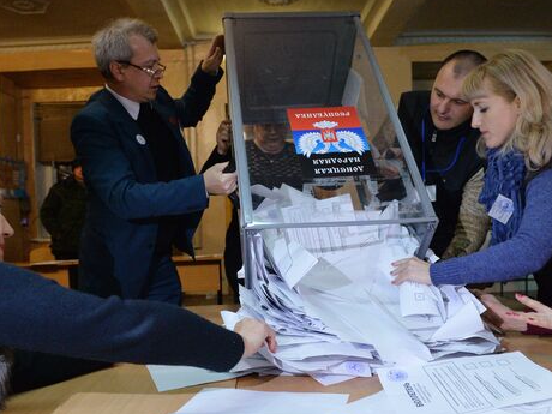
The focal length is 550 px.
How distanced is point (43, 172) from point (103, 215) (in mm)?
5446

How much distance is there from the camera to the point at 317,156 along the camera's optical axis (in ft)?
3.37

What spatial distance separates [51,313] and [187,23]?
16.3ft

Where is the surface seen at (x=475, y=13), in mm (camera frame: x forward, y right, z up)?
(5176, 1912, 1847)

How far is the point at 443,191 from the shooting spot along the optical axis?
5.06 ft

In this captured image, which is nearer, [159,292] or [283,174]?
[283,174]

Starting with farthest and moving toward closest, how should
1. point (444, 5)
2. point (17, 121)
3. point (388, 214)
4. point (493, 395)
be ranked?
point (17, 121) → point (444, 5) → point (388, 214) → point (493, 395)

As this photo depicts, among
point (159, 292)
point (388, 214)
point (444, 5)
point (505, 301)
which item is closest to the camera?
point (388, 214)

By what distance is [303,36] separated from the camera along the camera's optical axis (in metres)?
1.37

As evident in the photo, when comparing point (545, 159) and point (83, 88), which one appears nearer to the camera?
point (545, 159)

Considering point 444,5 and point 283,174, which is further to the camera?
point 444,5

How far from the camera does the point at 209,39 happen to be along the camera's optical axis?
5.63 m

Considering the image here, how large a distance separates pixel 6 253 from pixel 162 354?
19.4 feet

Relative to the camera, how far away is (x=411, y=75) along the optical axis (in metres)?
5.61

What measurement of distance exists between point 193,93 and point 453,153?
0.91m

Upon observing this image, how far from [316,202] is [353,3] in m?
4.35

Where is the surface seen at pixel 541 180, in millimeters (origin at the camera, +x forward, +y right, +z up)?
(1037, 511, 51)

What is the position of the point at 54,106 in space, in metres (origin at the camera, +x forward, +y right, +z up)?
(6.43, -2.58, 1.18)

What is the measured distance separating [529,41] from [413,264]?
18.8 feet

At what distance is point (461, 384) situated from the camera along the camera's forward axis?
73 centimetres

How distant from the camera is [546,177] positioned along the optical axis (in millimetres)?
1035

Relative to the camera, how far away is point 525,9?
5.06 m

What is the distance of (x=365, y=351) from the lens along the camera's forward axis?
83 cm
